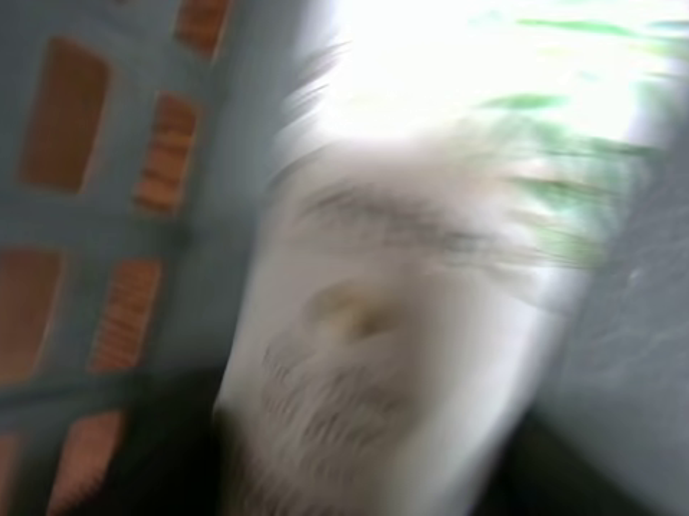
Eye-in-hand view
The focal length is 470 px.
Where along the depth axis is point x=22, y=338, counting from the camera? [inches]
I'd estimate 3.5 in.
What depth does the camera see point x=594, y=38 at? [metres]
The depth is 0.085 m.
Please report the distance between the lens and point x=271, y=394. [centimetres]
I'd say 7.6 cm.
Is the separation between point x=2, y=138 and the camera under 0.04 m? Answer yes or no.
No.
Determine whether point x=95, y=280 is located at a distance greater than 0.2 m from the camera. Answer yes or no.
No.
